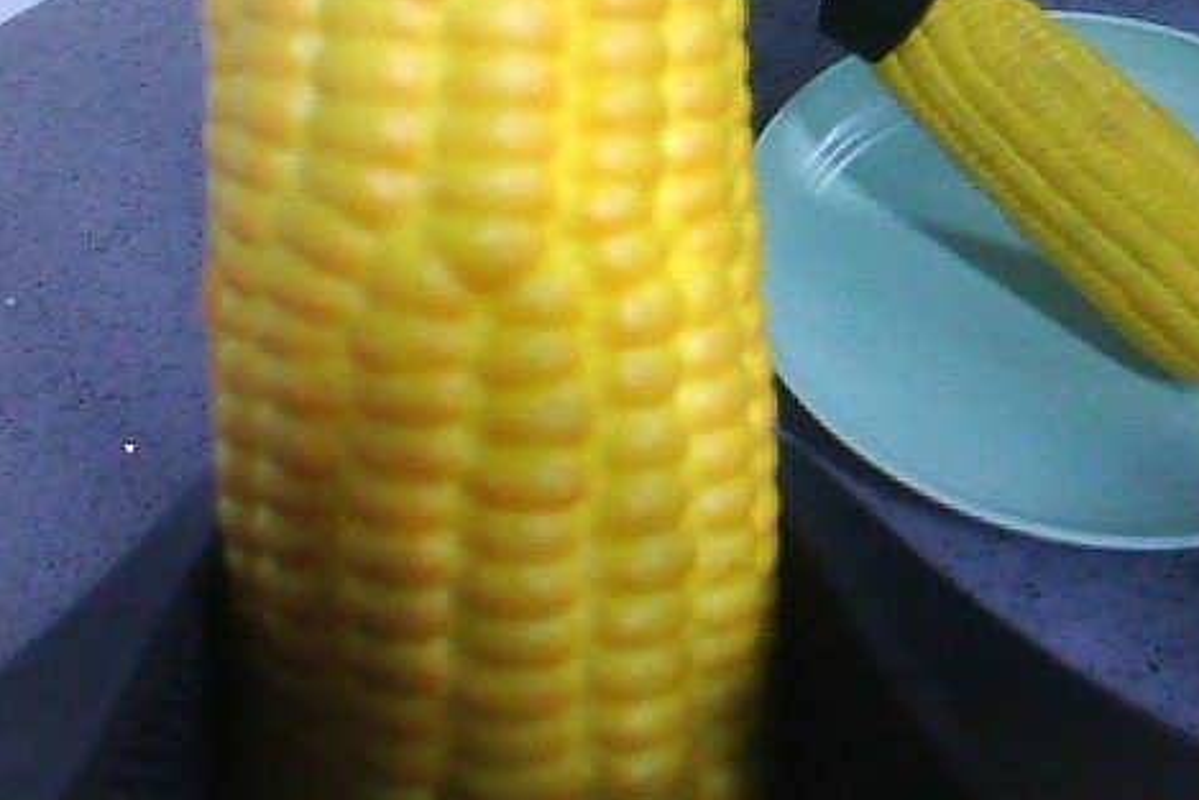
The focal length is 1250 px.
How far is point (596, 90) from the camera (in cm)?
8.7
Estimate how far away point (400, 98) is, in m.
0.086
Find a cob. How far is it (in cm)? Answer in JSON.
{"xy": [492, 374], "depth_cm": 8.7}
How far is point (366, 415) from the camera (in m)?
0.089
